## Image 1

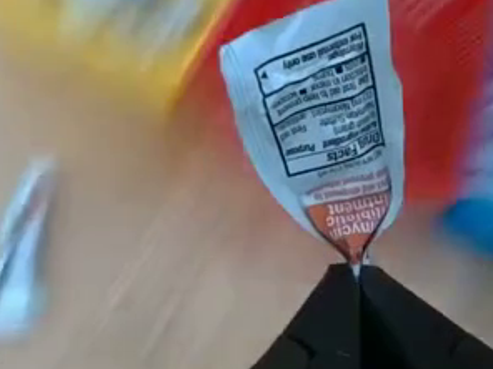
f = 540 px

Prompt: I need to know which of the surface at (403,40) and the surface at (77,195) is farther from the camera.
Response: surface at (403,40)

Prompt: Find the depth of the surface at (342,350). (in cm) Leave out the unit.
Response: 6.9

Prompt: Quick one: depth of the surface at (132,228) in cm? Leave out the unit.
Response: 22.7

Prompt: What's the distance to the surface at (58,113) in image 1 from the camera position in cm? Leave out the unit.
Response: 24.0

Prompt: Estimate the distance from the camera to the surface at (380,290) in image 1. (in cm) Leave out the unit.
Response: 9.0

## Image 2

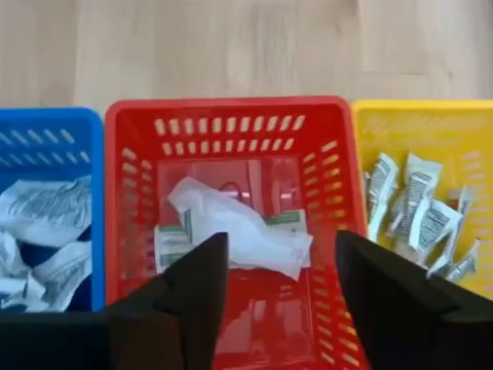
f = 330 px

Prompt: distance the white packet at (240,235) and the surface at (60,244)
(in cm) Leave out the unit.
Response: 9.6

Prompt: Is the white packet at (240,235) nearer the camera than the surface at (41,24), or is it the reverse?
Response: white packet at (240,235)

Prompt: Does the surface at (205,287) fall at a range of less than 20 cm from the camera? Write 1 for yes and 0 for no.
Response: 1

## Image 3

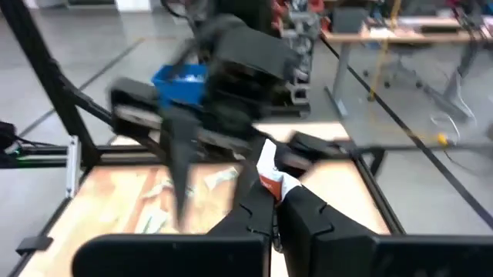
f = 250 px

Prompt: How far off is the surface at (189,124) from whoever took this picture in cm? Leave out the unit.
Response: 18.4

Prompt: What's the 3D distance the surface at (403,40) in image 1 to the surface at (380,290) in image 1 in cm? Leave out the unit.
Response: 20.5

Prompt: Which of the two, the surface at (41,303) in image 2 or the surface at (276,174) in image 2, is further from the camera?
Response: surface at (276,174) in image 2

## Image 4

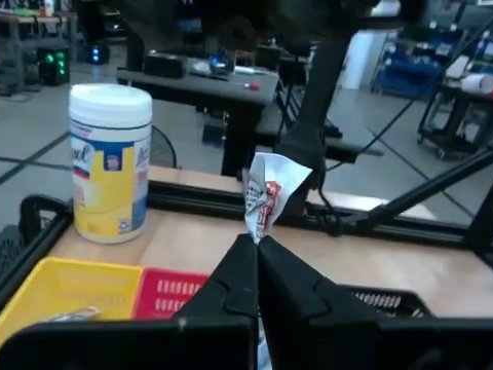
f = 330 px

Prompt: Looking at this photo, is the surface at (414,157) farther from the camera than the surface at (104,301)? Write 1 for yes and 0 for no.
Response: 1

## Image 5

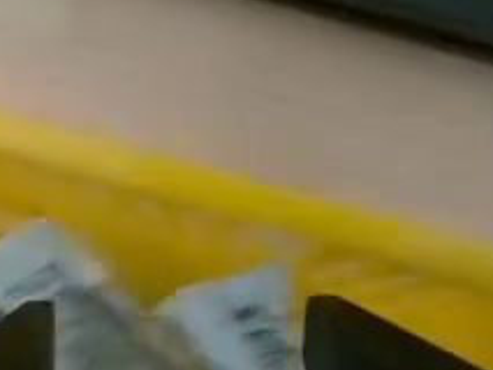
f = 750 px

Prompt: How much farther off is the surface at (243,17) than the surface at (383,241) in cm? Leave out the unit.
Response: 5.4

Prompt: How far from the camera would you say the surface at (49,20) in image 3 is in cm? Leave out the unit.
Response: 522.1

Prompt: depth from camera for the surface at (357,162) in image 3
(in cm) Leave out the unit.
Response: 67.3

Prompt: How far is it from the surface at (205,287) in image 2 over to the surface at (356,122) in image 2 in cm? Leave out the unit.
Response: 11.8

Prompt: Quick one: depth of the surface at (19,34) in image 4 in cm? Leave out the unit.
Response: 365.5

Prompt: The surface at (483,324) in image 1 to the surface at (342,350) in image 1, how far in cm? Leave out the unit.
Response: 19.6

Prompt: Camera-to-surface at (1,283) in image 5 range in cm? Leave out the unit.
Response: 13.2

